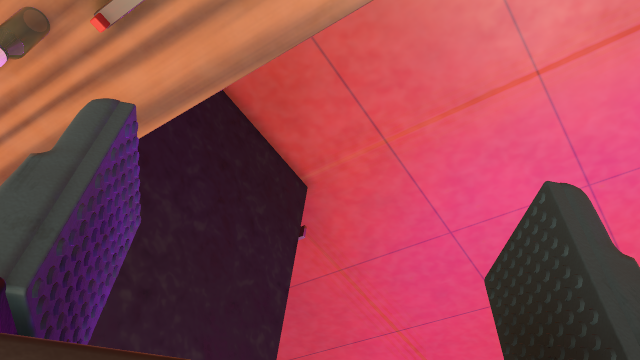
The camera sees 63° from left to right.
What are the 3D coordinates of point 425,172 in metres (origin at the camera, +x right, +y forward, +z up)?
(0.335, 1.661, 0.024)

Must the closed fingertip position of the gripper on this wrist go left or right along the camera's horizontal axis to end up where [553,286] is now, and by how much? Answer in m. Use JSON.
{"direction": "right", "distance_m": 0.047}

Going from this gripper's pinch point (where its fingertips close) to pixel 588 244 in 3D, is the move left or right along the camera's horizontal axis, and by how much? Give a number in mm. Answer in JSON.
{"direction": "right", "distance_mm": 53}

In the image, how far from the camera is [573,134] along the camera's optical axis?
1510mm

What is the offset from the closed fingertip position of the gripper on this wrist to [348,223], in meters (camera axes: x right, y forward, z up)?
(0.098, 1.720, -0.148)

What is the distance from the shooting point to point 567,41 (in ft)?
4.36

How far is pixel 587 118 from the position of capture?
4.823 feet

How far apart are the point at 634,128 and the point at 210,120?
1.19m

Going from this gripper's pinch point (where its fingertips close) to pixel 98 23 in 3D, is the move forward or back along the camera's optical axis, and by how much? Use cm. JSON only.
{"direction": "forward", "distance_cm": 42.4}

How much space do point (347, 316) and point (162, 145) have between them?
51.06 inches

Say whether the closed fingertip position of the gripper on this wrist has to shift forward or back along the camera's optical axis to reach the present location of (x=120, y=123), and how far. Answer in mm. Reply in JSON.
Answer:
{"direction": "back", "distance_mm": 23}

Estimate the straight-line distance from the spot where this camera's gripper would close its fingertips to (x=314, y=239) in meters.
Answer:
1.81

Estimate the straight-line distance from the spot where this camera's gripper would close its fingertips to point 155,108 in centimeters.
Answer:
57.4

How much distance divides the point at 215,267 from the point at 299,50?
0.62 m

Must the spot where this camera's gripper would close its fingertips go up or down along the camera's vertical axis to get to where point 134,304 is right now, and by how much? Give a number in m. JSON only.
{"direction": "down", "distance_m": 0.231}

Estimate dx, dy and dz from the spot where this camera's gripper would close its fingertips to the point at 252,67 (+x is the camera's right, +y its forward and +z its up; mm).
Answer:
(-81, 472, 135)

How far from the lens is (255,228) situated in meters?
1.41

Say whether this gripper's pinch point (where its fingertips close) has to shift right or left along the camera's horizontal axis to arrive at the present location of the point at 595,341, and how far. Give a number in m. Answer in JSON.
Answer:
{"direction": "right", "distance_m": 0.047}

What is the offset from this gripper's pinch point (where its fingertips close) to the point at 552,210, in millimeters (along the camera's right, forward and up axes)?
(50, -13, -1)

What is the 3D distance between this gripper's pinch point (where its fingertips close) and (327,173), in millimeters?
1576
